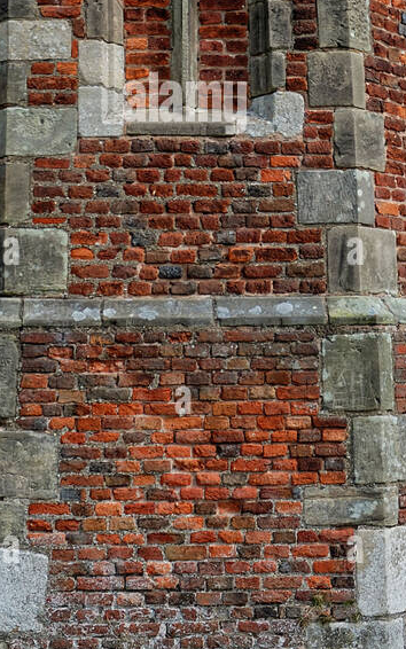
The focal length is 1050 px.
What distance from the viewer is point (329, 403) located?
20.8 feet

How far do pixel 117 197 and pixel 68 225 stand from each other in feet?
1.13

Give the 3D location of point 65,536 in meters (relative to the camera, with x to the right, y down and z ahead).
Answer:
(-0.80, 1.21, 6.34)

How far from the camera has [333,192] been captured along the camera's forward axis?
6397 millimetres

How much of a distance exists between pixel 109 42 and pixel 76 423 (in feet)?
7.75

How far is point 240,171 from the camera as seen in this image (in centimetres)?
639

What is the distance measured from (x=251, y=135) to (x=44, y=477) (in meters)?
2.39

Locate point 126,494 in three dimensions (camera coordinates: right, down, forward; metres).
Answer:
(-0.45, 0.98, 6.33)

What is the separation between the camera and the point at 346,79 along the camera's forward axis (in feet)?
21.0

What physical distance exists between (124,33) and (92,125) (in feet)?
2.29

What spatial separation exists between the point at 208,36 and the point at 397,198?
1.62 metres

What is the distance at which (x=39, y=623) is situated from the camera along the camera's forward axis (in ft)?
20.8

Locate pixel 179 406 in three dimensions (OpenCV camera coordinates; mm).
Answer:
(-139, 471, 6314)

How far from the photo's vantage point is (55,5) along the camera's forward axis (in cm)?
641

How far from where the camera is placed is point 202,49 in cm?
659

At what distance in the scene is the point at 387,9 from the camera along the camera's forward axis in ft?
22.4

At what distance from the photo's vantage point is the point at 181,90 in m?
6.51

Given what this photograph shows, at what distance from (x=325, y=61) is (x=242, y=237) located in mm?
1238
